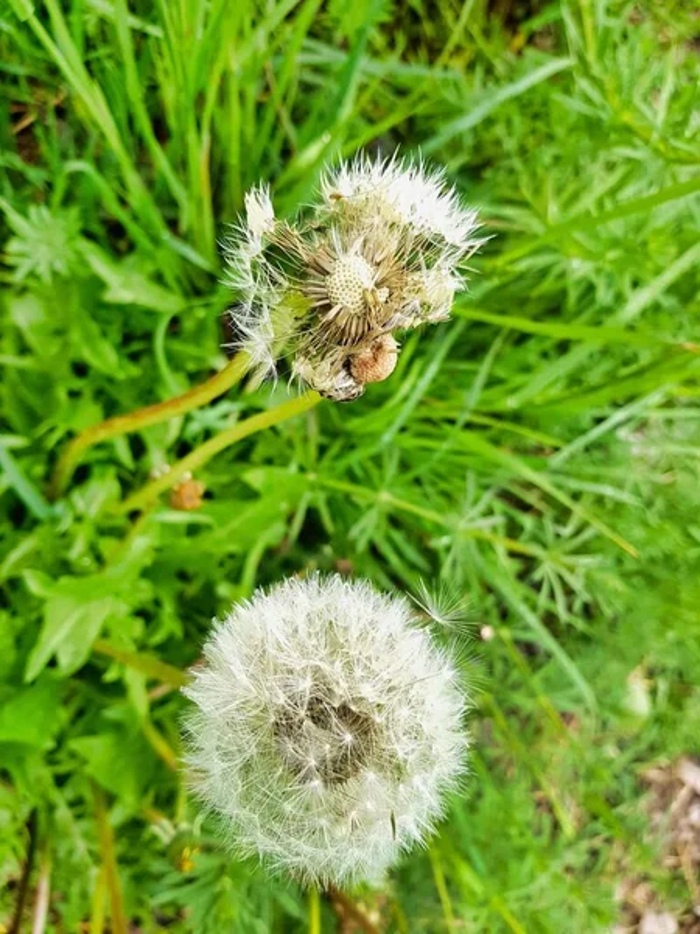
Point column 77, row 414 and the dandelion seed at column 325, row 732: which one is nearer to the camera?
the dandelion seed at column 325, row 732
how far between the leaf at column 72, row 623 and the bare stem at column 217, row 449
4.6 centimetres
Tell me how far into the scene the leaf at column 72, row 623 sits, measured from the camera.
27.4 centimetres
Is it the case that point column 285, row 779 lies farther from the camera than point column 587, row 193? (Y/N)
N
Say the depth of the bare stem at column 217, row 449.
26.0 centimetres
How far away from the viewer does point column 657, row 235 sit?
29.5 centimetres
